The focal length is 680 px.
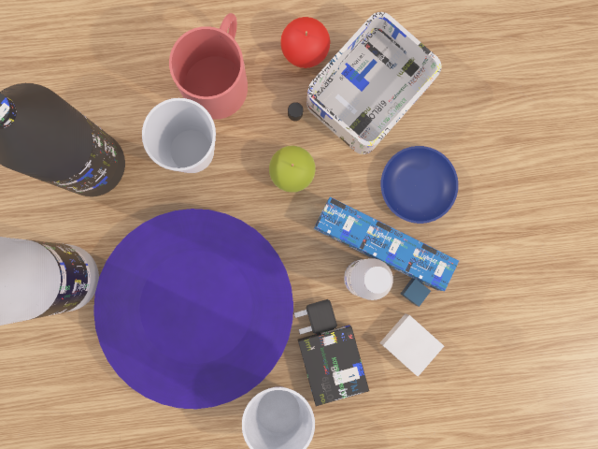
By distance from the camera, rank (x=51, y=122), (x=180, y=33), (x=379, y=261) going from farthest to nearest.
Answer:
(x=180, y=33), (x=379, y=261), (x=51, y=122)

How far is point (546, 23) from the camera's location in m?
0.927

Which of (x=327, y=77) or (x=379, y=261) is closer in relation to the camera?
(x=379, y=261)

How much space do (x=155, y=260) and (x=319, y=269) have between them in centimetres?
21.4

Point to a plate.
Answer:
[193, 309]

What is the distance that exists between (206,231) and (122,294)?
134 mm

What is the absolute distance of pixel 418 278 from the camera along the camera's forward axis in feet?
2.821

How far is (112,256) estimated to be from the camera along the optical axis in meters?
0.867

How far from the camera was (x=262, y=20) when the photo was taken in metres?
0.917

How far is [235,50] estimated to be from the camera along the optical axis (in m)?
0.827

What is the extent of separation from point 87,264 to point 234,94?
0.917 ft

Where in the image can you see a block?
[411,344]

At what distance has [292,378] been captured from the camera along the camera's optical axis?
887 millimetres

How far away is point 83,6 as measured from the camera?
912 millimetres

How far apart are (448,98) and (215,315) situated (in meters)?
0.426

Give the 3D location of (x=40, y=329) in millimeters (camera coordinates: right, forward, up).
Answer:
(-336, 882, -137)

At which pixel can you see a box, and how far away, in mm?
(333,365), 862 mm

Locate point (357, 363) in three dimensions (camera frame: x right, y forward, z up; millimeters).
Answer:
(74, 863, -176)

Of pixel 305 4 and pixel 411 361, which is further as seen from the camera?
pixel 305 4

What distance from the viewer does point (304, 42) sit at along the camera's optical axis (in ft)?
2.811
